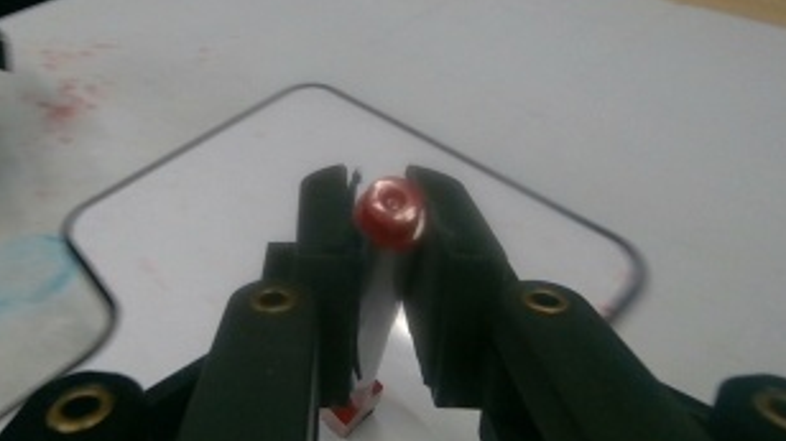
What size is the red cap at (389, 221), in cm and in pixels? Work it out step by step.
True size ≈ 1.2 cm
Endpoints: (389, 177), (389, 248)
Size in pixels = 248 - 177 = 71 px
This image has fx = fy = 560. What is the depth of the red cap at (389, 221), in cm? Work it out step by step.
Distance = focal length * true size / size in pixels = 560 * 1.2 / 71 = 9.5 cm
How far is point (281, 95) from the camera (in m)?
0.316
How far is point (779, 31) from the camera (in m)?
0.308
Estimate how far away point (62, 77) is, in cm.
37.0
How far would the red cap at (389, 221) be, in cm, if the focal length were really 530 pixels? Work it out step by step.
Distance = focal length * true size / size in pixels = 530 * 1.2 / 71 = 9.0 cm
